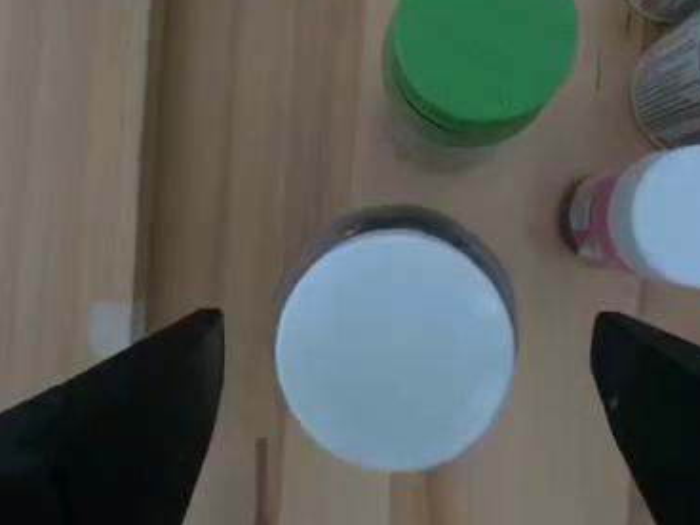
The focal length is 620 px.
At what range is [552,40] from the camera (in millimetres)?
140

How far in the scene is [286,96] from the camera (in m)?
0.239

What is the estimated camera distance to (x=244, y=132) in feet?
0.790

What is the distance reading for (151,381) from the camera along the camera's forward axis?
0.076 metres

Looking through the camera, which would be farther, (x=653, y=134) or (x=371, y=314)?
(x=653, y=134)

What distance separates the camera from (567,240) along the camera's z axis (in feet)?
0.772

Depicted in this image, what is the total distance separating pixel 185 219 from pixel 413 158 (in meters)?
0.093

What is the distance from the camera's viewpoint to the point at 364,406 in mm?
125

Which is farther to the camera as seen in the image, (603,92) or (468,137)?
(603,92)

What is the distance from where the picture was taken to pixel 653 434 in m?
0.089

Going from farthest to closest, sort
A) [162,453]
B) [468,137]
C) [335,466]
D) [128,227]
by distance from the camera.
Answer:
1. [335,466]
2. [128,227]
3. [468,137]
4. [162,453]

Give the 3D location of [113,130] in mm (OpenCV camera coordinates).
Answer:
(-76, -43, 199)

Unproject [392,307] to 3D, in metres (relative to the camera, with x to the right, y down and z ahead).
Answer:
(0.009, 0.009, 0.123)

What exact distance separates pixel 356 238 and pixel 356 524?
0.164 m

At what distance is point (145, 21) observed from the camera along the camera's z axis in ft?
0.649

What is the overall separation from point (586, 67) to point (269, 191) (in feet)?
0.433

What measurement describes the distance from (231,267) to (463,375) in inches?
5.58
